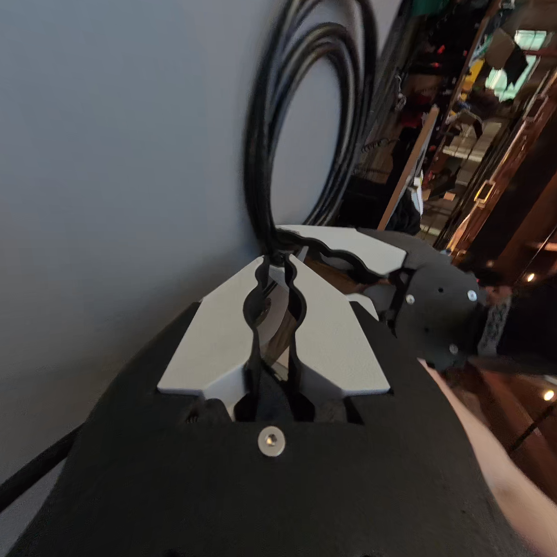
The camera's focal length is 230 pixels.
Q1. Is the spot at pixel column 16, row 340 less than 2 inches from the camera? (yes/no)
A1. No.

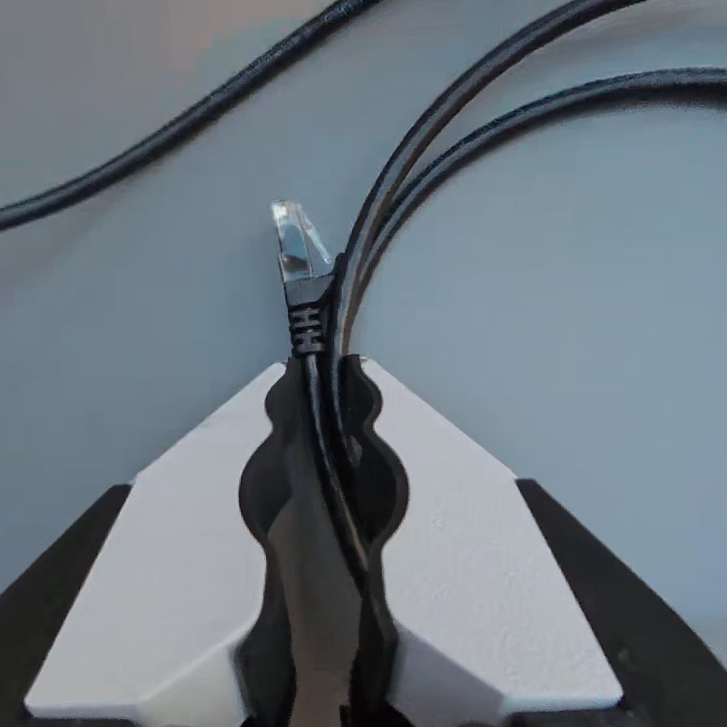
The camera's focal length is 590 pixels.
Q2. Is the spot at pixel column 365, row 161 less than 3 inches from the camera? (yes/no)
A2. No.

